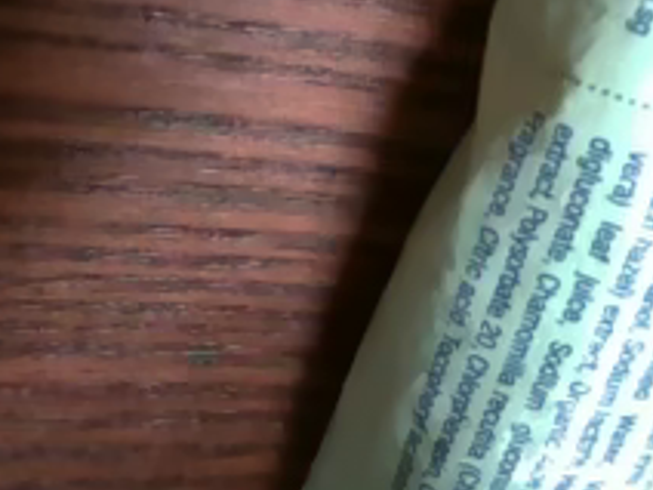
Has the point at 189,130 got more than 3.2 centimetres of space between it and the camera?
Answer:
Yes.
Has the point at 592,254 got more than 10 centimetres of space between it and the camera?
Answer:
No.
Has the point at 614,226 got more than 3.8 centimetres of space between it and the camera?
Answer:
Yes.
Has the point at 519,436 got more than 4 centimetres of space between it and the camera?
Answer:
Yes.
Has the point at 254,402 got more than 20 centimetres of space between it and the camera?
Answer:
No.
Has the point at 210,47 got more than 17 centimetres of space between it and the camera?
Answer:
No.
